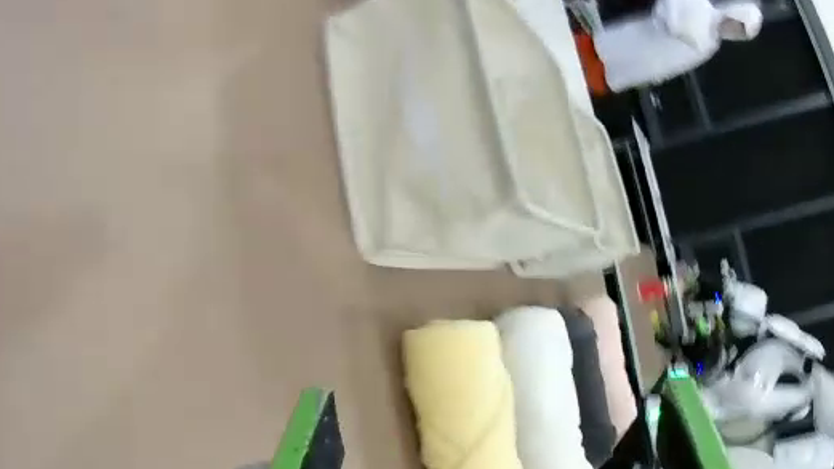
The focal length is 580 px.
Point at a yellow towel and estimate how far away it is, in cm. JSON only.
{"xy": [457, 380], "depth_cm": 41.7}
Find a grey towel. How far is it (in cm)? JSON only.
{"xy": [596, 426], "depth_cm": 69.6}
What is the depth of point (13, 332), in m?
0.177
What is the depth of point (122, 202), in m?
0.248
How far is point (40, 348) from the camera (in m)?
0.188
